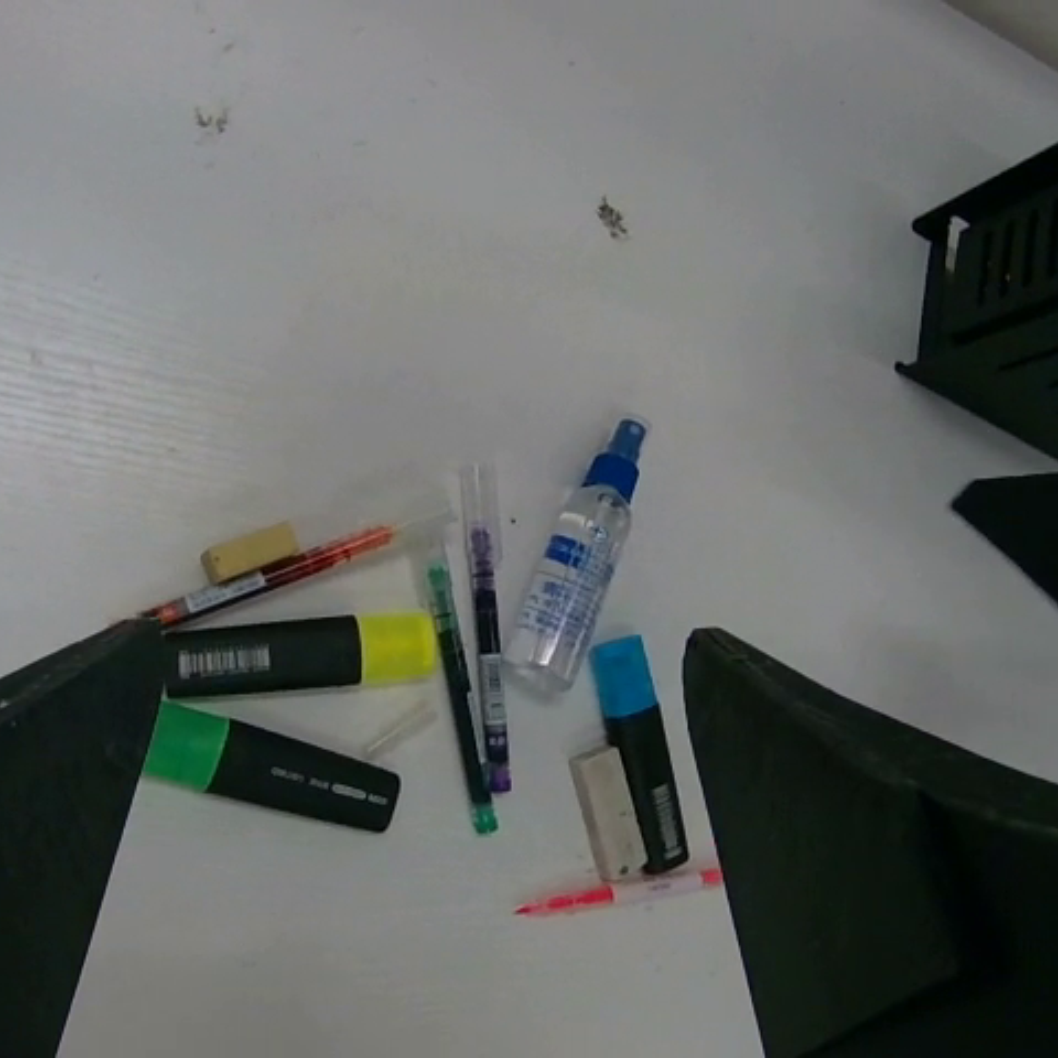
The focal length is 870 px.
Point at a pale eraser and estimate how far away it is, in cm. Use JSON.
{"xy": [598, 772], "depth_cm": 37.5}
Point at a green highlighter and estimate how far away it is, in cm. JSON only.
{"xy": [201, 750], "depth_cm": 30.5}
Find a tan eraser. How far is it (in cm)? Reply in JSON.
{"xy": [250, 552], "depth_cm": 31.8}
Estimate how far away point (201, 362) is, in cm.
34.1
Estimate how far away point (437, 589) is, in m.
0.362
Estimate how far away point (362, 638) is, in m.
0.336
